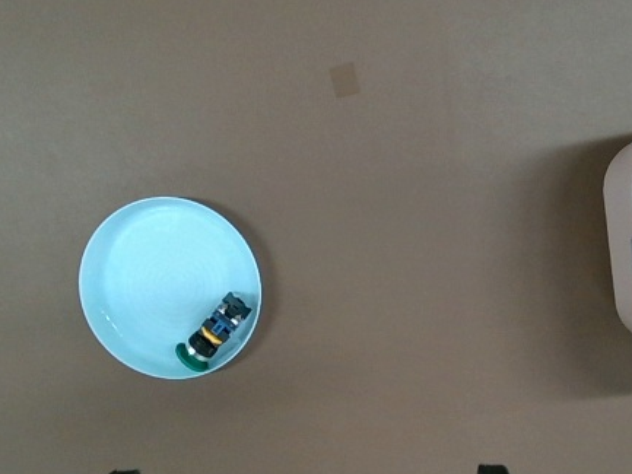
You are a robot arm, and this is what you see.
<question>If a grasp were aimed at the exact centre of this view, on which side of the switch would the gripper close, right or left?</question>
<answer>right</answer>
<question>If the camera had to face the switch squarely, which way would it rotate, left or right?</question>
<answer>left</answer>
